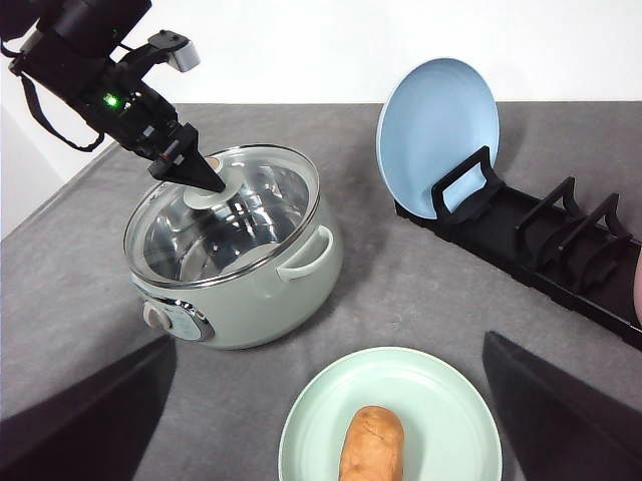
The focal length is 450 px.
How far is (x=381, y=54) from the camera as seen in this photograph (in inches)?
32.62

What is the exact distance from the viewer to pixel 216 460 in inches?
18.19

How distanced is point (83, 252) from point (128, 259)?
319 mm

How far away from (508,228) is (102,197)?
28.75 inches

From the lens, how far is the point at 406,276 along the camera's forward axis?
572 millimetres

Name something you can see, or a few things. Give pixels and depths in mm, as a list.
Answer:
- potato (371, 443): 386 mm
- green plate (421, 385): 459 mm

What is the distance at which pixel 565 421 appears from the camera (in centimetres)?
8.7

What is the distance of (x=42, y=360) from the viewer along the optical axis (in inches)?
24.18

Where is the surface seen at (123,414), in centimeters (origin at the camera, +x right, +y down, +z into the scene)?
(-4.3, 3.7, 9.5)

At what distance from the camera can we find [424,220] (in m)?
0.611

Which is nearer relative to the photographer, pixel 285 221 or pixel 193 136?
pixel 193 136

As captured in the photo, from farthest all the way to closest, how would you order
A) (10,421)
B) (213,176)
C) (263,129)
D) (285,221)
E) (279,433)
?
1. (263,129)
2. (285,221)
3. (213,176)
4. (279,433)
5. (10,421)

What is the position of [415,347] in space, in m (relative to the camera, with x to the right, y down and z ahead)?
(0.095, 0.119, 0.500)

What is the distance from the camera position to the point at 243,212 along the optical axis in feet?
2.049

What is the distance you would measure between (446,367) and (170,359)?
377 millimetres

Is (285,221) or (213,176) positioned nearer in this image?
(213,176)

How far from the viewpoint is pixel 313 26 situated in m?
0.843

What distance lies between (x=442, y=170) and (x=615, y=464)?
1.829ft
